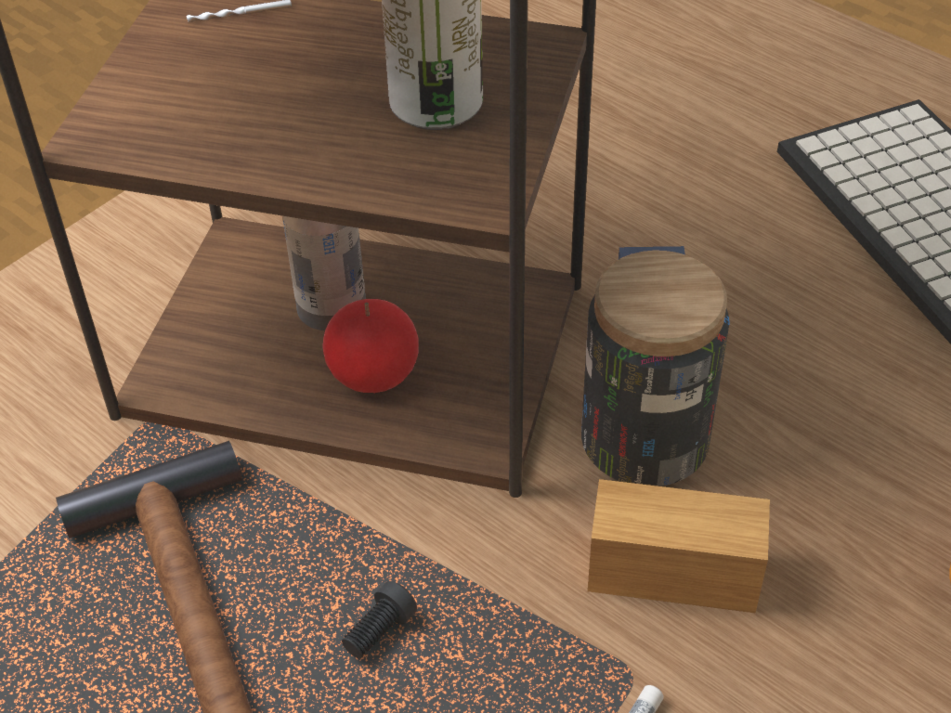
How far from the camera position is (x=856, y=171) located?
1.078 meters

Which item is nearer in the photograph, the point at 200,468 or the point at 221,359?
the point at 200,468

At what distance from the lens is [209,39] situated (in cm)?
86.2

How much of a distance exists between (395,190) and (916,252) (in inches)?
17.17

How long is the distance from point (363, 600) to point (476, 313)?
235 millimetres

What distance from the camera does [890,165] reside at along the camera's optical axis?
108.3 centimetres

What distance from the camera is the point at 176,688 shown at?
2.658 ft

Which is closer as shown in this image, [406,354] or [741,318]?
[406,354]

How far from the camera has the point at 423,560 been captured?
866 mm

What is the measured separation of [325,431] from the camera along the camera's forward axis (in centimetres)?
92.1

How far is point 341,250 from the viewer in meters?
0.932

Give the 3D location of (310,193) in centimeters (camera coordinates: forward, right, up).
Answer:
(76.5, -8.8, 8.7)

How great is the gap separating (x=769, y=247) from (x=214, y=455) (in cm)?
43.3

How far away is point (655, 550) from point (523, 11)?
0.325m

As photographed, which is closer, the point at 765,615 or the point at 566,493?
the point at 765,615

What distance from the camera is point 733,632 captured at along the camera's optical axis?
0.829m

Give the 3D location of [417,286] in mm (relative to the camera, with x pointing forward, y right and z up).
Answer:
(1009, -41, 49)
